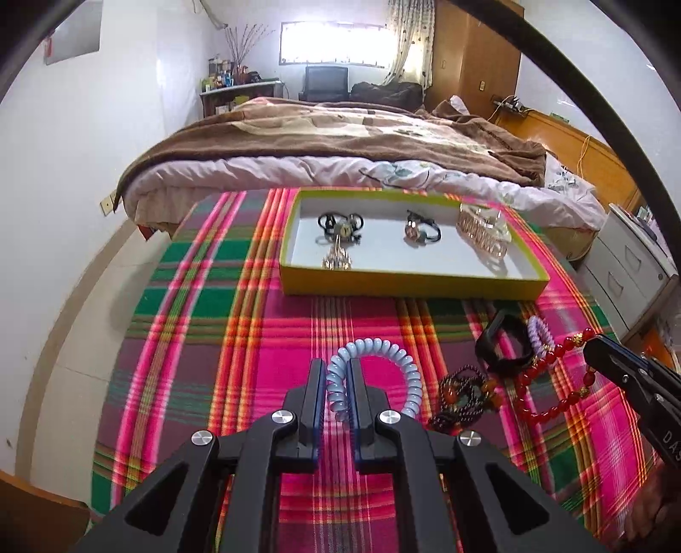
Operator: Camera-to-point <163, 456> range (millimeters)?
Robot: 121
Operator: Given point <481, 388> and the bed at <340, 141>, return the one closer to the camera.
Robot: point <481, 388>
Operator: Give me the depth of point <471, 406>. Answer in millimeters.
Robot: 156
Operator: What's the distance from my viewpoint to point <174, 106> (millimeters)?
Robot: 1303
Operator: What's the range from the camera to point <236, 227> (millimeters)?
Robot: 296
